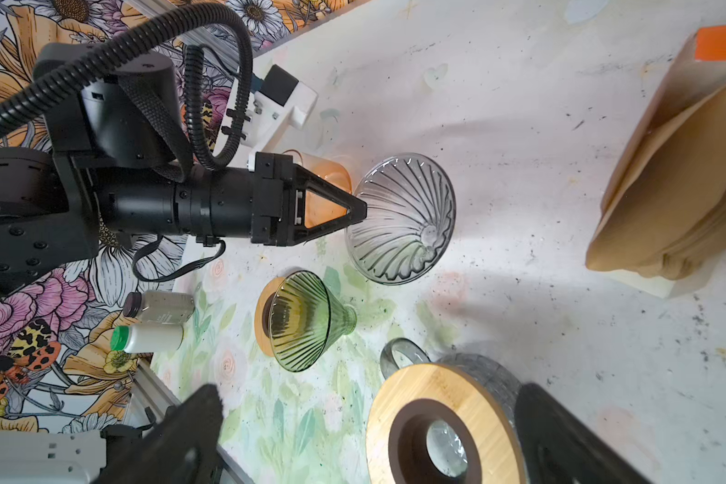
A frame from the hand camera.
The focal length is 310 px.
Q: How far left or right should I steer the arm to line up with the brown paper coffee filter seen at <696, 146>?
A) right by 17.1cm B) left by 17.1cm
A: A) right by 17.1cm
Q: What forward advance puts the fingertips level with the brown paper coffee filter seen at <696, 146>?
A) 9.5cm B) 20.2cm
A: A) 9.5cm
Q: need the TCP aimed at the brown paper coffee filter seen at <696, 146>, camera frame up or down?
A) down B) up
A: B) up
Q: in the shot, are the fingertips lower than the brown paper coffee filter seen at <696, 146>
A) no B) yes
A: B) yes
